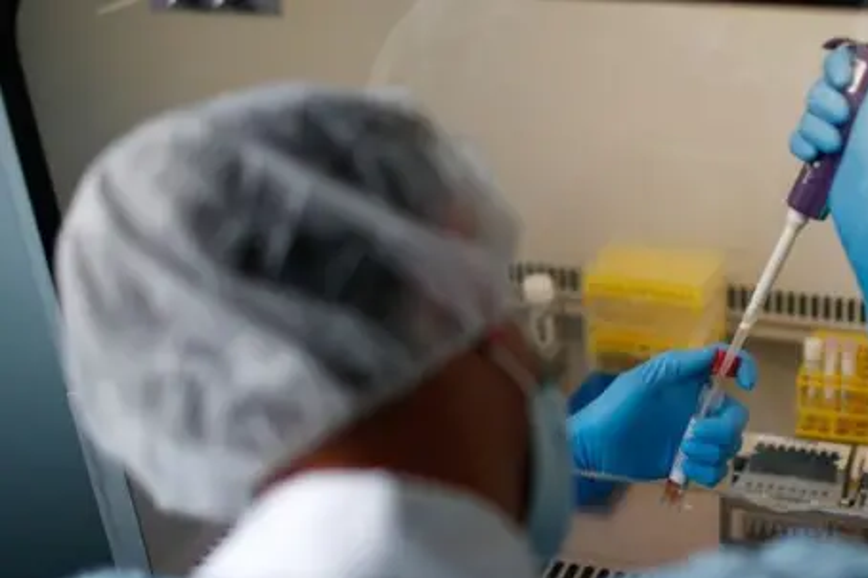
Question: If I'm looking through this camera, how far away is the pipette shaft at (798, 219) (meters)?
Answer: Roughly 1.46 metres

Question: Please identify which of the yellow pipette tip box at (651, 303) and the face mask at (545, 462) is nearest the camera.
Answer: The face mask

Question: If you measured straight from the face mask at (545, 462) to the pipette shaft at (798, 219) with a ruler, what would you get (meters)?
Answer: Roughly 0.41 metres

